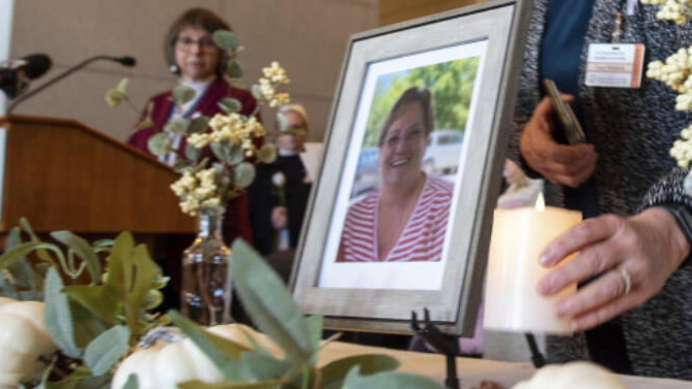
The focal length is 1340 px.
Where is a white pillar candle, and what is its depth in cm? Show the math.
Pixel: (524, 269)
Edge pixels: (518, 330), (536, 200)
Size in pixels = sqrt((536 - 518)**2 + (330 - 200)**2) = 131 px
True size ~ 12.9 cm
Depth = focal length * true size / size in pixels = 1340 * 12.9 / 131 = 132.0 cm
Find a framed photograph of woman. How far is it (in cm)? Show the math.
Pixel: (412, 170)
Edge pixels: (361, 326), (464, 8)
Size in pixels = sqrt((464 - 361)**2 + (326 - 8)**2) = 334 px
True size ~ 33.4 cm
Depth = focal length * true size / size in pixels = 1340 * 33.4 / 334 = 134.0 cm
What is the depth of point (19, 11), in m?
5.175
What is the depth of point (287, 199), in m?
4.635
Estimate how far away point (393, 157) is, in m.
1.369
